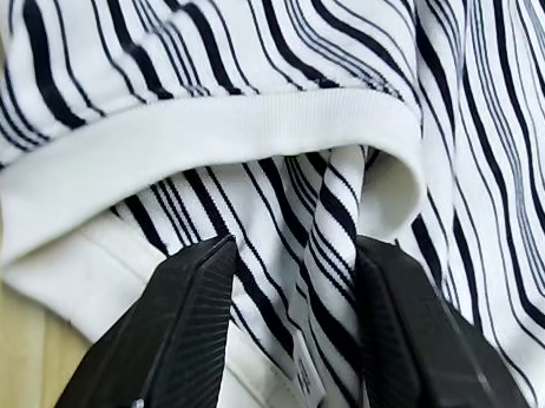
**Question:** Is the spot at pixel [59, 155] less than 190 mm out from the lens?
**Answer:** Yes

**Question:** Estimate the camera's range to the spot at pixel [428, 18].
**Answer:** 119 mm

**Question:** Tell me: the spot at pixel [162, 306] or the spot at pixel [459, 65], which is nearer the camera?
**Answer:** The spot at pixel [162, 306]

